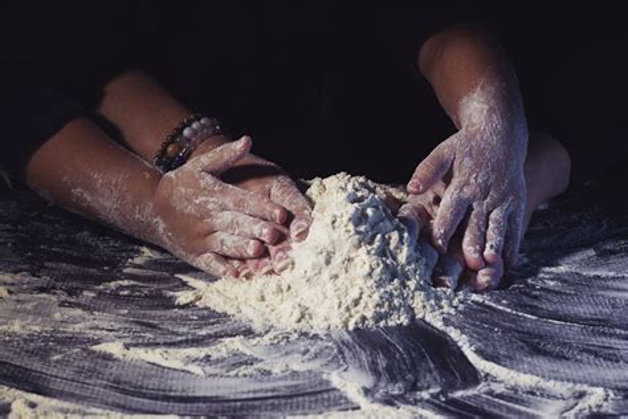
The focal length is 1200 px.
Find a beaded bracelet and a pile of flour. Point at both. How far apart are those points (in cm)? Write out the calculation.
Beaded bracelet: pixel (186, 141), depth ≈ 135.3 cm
Pile of flour: pixel (338, 269), depth ≈ 116.4 cm
Difference across the image ≈ 21.6 cm
Depth difference = 135.3 - 116.4 = 18.9 cm
Distance = sqrt(difference across the image^2 + depth difference^2) = sqrt(21.6^2 + 18.9^2) = 28.7 cm
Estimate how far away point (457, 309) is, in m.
1.211
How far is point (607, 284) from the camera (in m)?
1.291
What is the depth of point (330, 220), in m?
1.177
